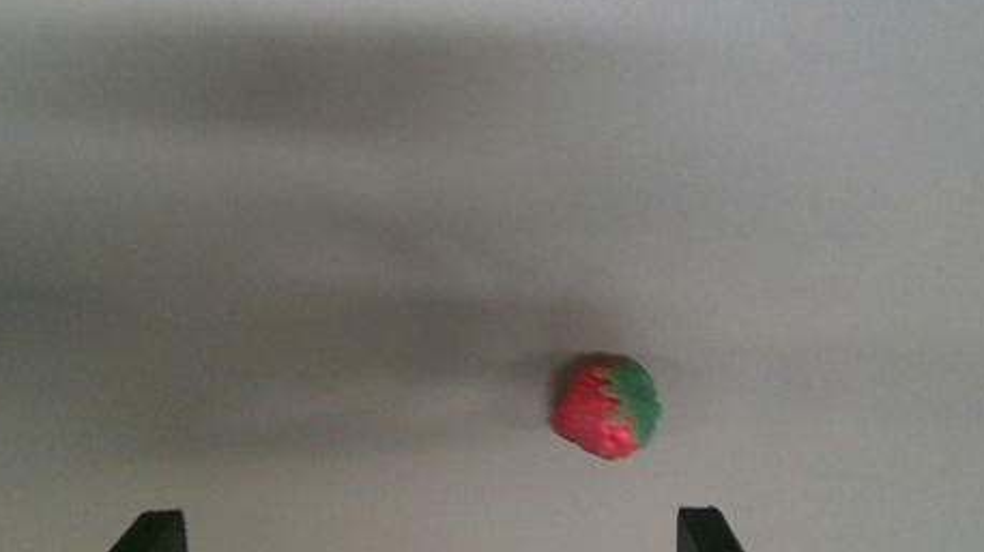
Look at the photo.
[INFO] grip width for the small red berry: 35 millimetres
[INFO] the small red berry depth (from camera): 269 millimetres
